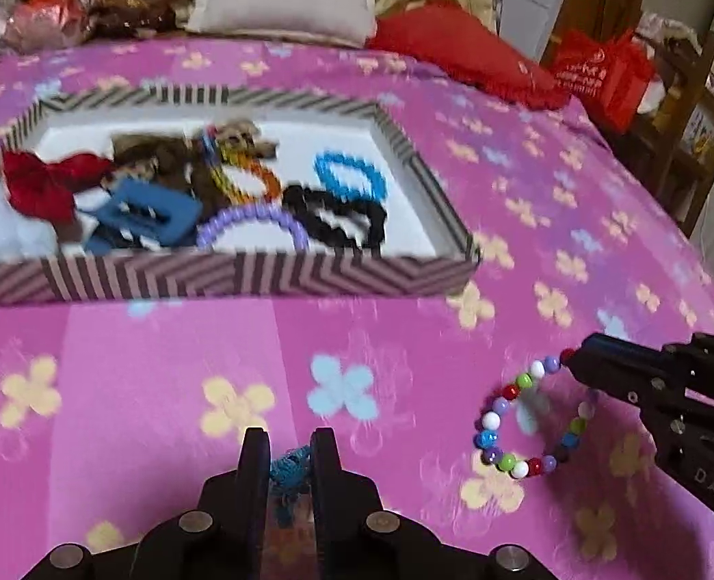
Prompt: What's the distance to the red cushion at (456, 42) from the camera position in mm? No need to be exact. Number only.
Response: 721

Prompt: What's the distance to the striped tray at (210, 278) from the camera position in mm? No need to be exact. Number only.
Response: 210

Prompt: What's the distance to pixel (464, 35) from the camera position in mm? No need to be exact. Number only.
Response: 735

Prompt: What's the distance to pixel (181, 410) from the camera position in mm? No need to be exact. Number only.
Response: 176

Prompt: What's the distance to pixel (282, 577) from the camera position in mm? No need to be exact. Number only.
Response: 139

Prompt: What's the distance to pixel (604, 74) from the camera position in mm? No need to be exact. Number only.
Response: 981

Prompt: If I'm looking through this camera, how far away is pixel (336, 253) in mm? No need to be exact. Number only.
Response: 218

